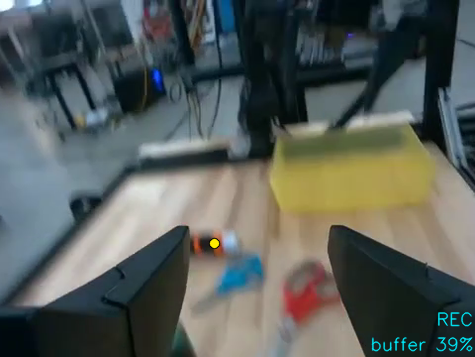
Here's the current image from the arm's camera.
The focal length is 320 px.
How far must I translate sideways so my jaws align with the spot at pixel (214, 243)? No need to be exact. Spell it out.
Four centimetres to the left.
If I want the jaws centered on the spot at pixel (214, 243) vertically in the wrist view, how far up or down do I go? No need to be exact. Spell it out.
Twenty centimetres down.
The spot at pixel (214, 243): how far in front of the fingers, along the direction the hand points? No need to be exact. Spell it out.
Thirty-four centimetres.
